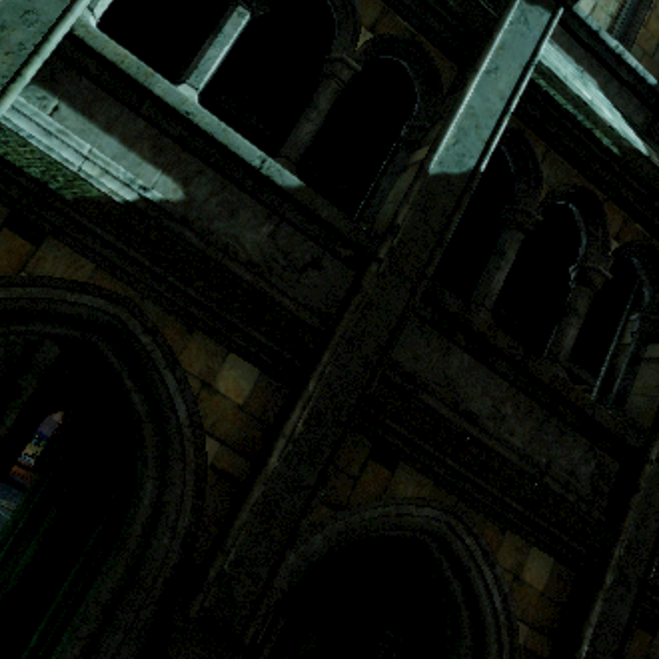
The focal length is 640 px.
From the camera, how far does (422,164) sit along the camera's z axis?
5.13 m

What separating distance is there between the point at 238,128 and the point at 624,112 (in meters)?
5.66

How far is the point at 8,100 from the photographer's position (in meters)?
3.65

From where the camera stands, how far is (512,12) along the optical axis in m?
5.53

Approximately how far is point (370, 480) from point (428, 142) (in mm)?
2791

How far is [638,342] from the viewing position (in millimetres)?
6931

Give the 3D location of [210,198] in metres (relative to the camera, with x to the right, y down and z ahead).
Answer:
(-0.89, -0.98, 4.55)

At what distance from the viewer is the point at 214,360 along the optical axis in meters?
4.60

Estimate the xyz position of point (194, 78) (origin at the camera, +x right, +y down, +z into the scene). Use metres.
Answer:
(-1.05, -1.94, 4.65)

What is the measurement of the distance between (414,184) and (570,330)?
7.70 feet

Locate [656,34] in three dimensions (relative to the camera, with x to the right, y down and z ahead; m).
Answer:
(4.27, -3.98, 8.80)

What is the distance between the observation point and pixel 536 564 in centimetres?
598

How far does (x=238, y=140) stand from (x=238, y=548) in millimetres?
2831

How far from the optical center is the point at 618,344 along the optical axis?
281 inches

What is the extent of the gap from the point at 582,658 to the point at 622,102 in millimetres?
6349

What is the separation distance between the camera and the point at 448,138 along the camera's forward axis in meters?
5.25

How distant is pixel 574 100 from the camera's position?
6.05m
